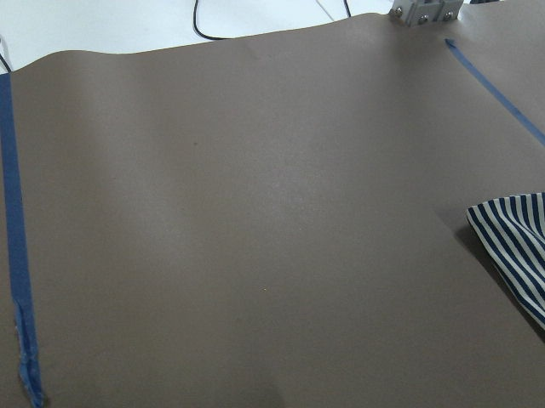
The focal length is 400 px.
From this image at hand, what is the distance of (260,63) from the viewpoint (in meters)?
0.350

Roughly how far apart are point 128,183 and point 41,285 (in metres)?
0.081

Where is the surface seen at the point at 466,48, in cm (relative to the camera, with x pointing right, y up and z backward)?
(19.4, 15.8, -39.6)

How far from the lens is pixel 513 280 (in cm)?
24.9

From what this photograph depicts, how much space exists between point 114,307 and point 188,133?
0.449 ft

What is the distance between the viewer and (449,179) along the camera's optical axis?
0.295m

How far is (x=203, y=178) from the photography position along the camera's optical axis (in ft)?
0.893

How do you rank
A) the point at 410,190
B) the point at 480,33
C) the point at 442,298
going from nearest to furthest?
the point at 442,298
the point at 410,190
the point at 480,33

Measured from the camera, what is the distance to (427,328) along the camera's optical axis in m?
0.228

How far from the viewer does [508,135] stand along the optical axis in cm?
33.0

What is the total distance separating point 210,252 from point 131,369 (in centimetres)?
7.6

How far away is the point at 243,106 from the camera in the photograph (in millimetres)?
317

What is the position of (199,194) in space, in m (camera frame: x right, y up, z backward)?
(-0.049, 0.008, -0.265)

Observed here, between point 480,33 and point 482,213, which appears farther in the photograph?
point 480,33

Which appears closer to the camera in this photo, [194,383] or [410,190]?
[194,383]

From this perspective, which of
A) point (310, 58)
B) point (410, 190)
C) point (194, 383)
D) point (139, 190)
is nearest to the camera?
point (194, 383)

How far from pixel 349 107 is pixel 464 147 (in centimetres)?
9.7

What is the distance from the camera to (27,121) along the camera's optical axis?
0.283 metres

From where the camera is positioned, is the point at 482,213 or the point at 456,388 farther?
the point at 482,213

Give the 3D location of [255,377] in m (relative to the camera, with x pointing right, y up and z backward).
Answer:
(-0.009, -0.089, -0.204)

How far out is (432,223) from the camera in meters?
0.271

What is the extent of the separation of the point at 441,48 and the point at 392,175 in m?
0.187

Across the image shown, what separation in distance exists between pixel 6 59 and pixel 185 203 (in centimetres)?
38.1
